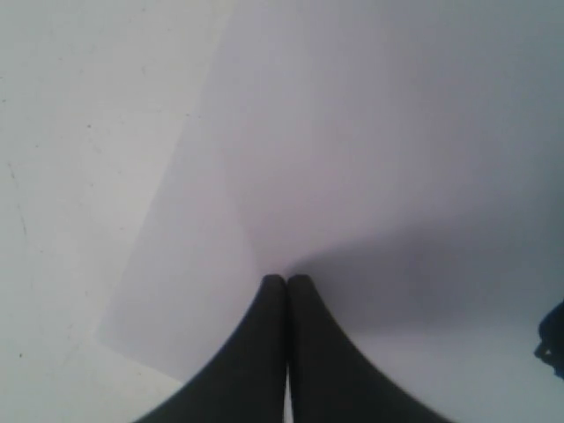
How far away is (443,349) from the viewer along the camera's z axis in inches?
4.79

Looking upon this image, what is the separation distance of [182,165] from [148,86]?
23mm

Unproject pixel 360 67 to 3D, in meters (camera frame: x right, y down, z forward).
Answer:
(0.021, -0.032, 0.113)

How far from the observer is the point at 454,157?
0.115 meters

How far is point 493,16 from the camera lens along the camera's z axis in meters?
0.111

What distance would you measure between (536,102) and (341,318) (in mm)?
76

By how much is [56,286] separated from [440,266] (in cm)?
10.7

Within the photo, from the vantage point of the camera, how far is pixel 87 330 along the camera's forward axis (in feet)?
0.409

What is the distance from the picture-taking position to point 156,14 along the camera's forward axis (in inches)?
4.50

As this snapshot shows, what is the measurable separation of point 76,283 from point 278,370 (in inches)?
2.93

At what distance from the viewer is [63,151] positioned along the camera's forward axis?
11.9 cm

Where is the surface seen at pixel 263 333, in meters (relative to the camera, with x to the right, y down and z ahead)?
(-0.003, 0.028, 0.085)

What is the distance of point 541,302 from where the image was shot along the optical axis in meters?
0.118

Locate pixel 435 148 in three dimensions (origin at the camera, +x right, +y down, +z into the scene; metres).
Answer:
(0.041, -0.011, 0.115)

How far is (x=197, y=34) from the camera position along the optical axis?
0.375 ft

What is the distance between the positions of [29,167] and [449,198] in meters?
0.115

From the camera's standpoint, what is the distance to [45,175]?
0.121 m

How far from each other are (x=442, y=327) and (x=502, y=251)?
26 mm
